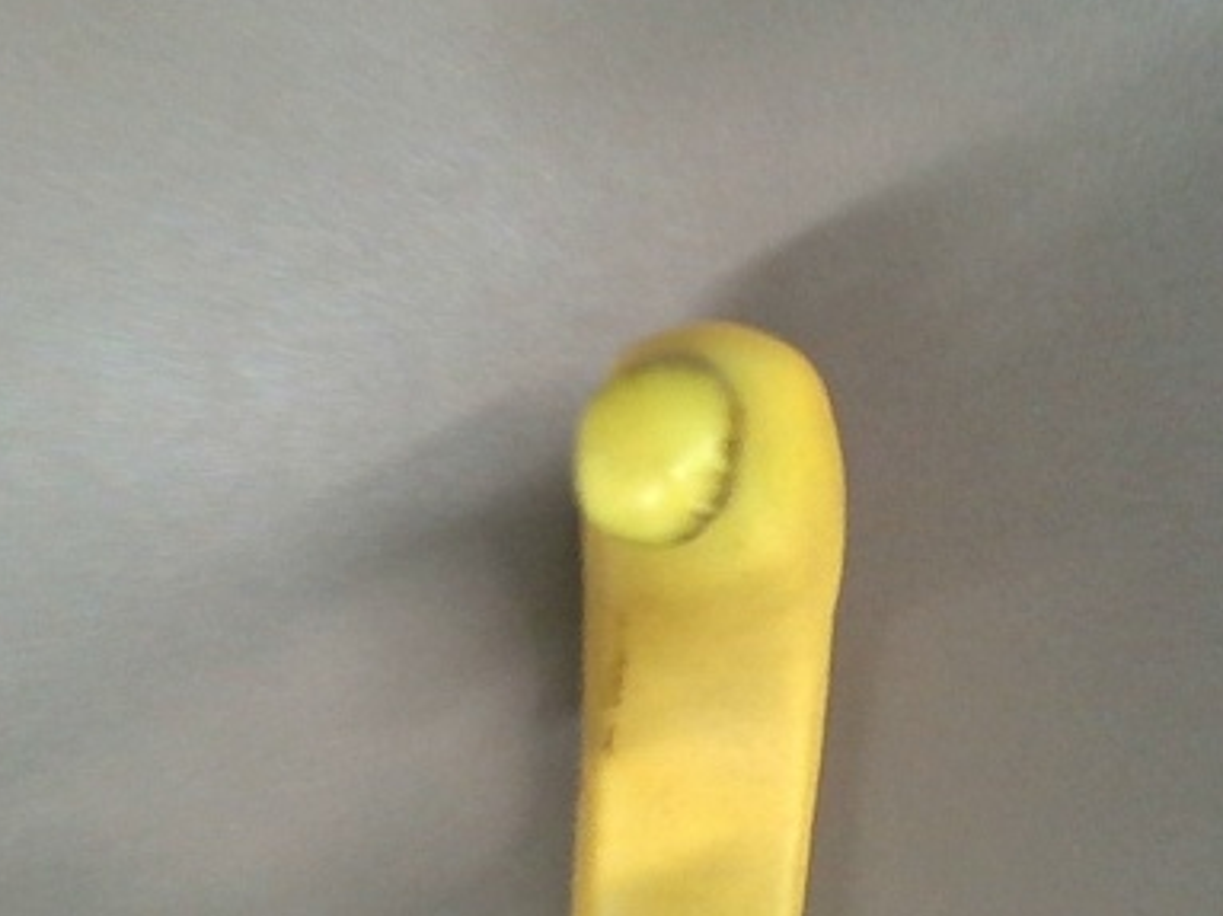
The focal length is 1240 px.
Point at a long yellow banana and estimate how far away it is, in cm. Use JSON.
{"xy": [710, 454], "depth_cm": 11.7}
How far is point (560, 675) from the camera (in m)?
0.227
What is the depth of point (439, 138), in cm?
19.9
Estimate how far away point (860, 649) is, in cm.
22.6
